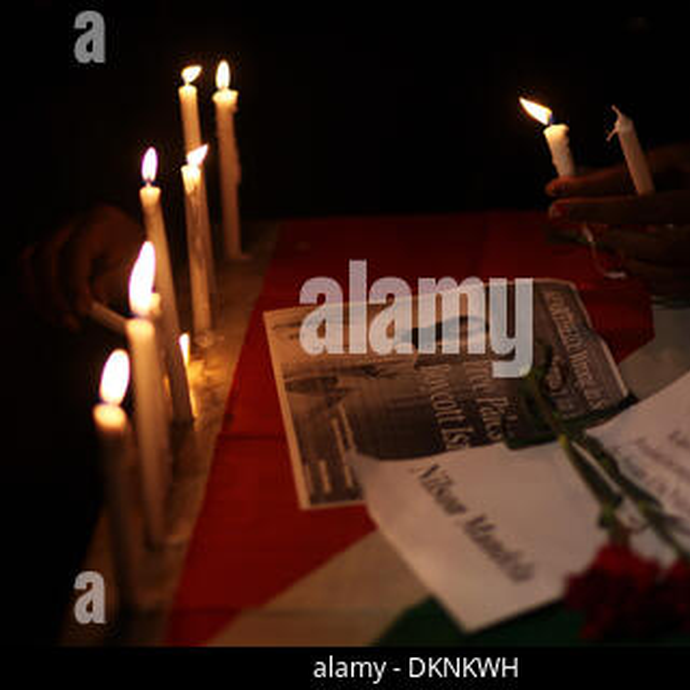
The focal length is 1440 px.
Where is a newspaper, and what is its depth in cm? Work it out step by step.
Pixel: (425, 391)
Endpoints: (287, 421), (606, 352)
Size in the image = √((606 - 287)² + (421 - 352)²) = 326 px
Physical size ≈ 27.0 cm
Distance = focal length × physical size / size in the image = 1440 × 27.0 / 326 = 119.3 cm
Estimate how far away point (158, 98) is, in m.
1.58
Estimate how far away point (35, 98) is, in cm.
144.0
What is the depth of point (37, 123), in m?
1.44
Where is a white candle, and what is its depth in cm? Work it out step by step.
Pixel: (149, 397)
Endpoints: (145, 242), (158, 544)
Size in the image = √((158 - 145)² + (544 - 242)²) = 302 px
Physical size ≈ 21.0 cm
Distance = focal length × physical size / size in the image = 1440 × 21.0 / 302 = 100.1 cm
